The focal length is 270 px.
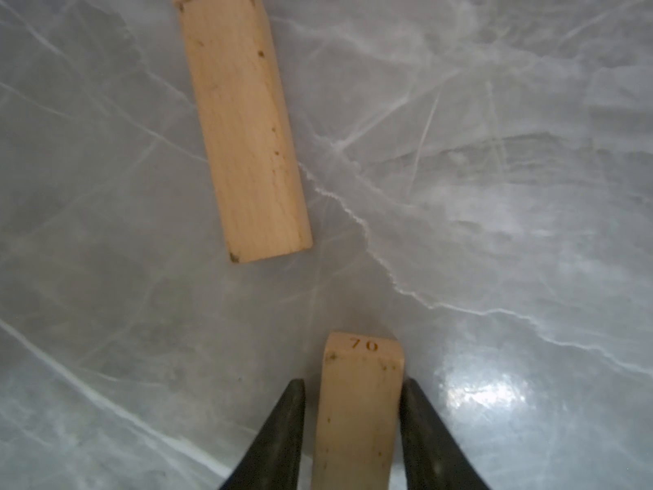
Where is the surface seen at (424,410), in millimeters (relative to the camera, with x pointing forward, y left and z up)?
(76, -28, -44)

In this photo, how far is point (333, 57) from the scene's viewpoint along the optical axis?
0.306 feet

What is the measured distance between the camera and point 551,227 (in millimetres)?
86

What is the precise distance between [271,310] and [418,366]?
5.6 cm

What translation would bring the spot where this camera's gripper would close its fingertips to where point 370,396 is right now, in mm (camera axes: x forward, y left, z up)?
(-12, -5, 6)

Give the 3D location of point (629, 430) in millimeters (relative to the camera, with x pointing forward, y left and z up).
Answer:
(86, -104, -59)

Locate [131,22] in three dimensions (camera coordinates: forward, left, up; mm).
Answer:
(103, 69, 74)

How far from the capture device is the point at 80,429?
0.383ft

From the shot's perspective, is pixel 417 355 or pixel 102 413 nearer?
pixel 417 355

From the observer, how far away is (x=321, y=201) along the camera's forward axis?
97mm

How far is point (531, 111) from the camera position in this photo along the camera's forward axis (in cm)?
8.4

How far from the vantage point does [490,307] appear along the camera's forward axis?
3.55 inches

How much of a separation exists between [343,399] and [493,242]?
69mm

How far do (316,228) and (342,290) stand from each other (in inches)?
0.88

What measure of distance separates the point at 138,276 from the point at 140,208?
0.024 meters

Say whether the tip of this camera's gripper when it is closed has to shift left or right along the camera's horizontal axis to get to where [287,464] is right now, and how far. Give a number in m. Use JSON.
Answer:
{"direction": "left", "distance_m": 0.019}

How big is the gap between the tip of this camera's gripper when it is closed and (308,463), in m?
0.031

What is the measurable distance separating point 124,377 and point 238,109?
10.3cm

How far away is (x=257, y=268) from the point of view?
101mm

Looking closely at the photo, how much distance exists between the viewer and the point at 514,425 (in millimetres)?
91

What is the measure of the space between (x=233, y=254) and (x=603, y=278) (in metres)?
0.121

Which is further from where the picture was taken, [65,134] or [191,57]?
[65,134]

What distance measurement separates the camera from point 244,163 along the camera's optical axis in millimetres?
85

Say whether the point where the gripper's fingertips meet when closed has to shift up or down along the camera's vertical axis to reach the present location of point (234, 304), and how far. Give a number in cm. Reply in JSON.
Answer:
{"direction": "up", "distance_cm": 2.9}

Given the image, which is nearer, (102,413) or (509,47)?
(509,47)
